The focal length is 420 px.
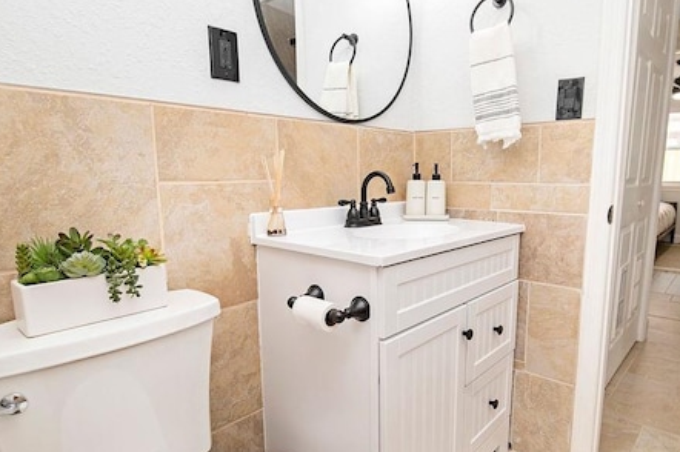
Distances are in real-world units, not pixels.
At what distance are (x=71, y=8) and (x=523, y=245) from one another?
1.43m

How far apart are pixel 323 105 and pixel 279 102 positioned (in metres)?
0.18

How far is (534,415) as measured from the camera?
150 centimetres

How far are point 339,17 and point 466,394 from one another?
132 centimetres

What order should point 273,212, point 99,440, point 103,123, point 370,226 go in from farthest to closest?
point 370,226
point 273,212
point 103,123
point 99,440

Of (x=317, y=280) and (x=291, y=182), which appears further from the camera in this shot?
(x=291, y=182)

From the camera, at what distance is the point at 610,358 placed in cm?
196

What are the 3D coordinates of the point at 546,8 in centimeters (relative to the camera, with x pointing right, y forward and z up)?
(70, 137, 72)

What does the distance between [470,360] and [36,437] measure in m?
1.05

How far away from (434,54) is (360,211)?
0.75 m

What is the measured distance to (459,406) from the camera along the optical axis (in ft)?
4.02

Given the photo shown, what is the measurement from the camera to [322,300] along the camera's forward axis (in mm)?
1000

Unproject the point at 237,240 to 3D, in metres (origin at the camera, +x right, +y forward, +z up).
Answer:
(-0.28, 1.23, -0.04)

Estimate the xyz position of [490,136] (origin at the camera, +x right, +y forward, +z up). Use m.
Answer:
(0.53, 1.44, 0.31)

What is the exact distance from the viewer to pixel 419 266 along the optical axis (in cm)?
102

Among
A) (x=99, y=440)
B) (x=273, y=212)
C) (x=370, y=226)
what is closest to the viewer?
(x=99, y=440)

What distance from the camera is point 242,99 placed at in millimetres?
1230

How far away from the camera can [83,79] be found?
99 cm

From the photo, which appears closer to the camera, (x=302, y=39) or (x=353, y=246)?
(x=353, y=246)

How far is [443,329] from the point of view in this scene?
3.69 ft

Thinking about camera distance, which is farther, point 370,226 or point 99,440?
point 370,226

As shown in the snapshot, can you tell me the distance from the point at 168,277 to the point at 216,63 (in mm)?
572

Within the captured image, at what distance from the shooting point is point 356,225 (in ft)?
4.75
